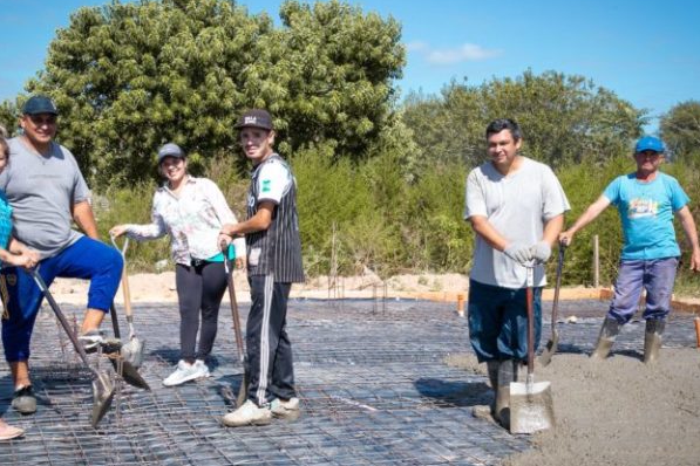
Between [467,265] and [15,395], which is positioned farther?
[467,265]

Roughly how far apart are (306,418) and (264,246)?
0.87 meters

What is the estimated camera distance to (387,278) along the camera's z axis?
11562 millimetres

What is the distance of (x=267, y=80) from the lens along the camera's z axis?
17681mm

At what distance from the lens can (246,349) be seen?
154 inches

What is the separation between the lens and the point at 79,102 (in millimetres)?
18092

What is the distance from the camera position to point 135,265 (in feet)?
38.8

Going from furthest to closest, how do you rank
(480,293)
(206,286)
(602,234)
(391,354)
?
(602,234), (391,354), (206,286), (480,293)

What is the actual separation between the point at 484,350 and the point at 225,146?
14453 mm

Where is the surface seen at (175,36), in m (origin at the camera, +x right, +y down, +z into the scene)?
(-3.65, -4.10, 17.64)

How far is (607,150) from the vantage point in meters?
25.5

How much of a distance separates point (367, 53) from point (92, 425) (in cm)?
1680

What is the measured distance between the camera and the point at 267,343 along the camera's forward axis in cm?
382

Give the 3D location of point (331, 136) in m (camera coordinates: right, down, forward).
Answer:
(-0.43, -2.22, 19.40)

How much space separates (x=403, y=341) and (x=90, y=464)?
343cm

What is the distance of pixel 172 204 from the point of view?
472cm

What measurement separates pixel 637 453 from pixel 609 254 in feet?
25.3

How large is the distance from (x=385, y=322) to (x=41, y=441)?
13.8ft

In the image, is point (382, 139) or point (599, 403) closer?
point (599, 403)

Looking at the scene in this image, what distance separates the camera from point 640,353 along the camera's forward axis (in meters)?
5.97

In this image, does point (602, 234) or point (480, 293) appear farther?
point (602, 234)

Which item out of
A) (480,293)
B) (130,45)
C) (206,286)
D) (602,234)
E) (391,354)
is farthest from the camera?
(130,45)

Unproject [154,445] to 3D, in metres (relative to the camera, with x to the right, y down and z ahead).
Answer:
(-0.83, 0.90, 3.55)
